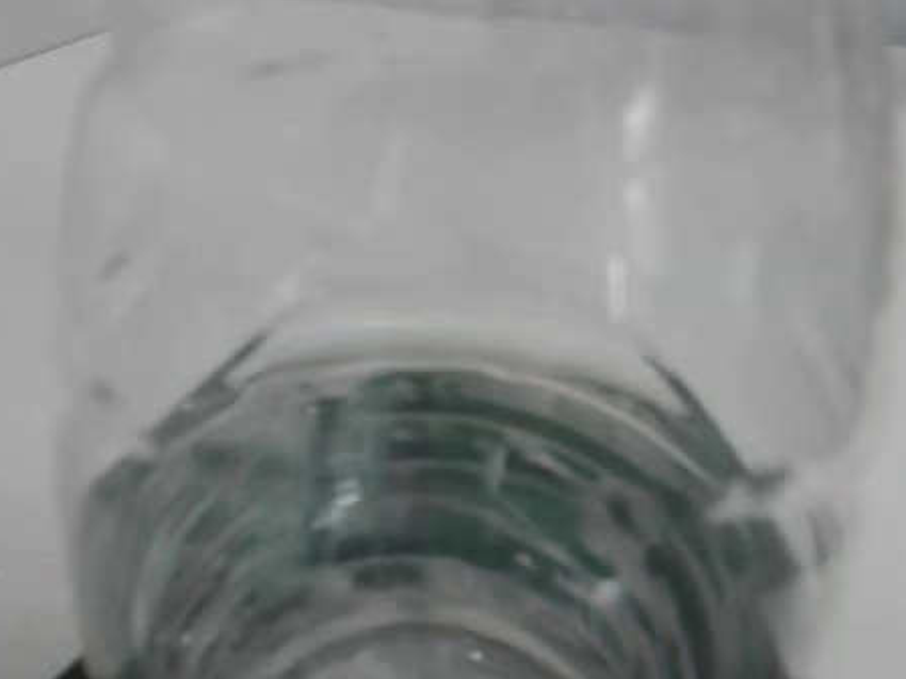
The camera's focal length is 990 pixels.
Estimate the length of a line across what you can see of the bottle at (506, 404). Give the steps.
True size ~ 20.1 cm
Edge pixels: (71, 404), (868, 404)
Size in the image = 868 - 71 = 797 px
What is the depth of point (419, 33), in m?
0.486
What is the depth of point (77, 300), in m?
0.296
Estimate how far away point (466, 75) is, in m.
0.452
